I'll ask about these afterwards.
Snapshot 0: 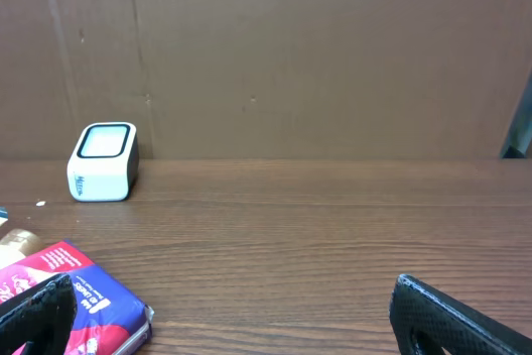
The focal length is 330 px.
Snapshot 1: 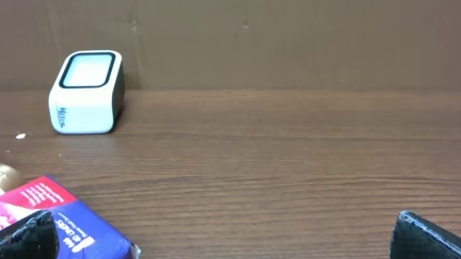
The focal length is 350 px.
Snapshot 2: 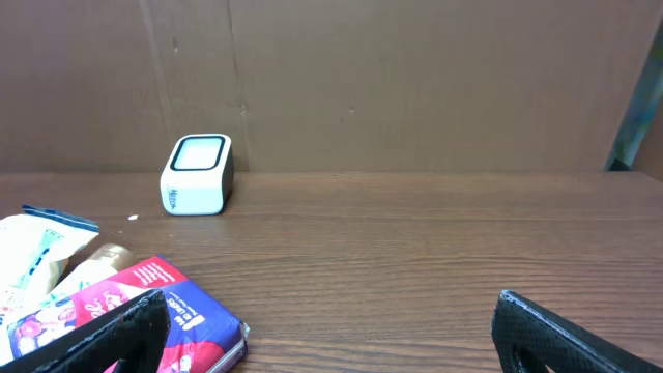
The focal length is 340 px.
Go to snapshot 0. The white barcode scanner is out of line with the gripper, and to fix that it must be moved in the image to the right.
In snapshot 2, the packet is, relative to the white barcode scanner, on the left.
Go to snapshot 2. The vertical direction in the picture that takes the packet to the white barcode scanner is up.
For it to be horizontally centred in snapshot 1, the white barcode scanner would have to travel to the right.
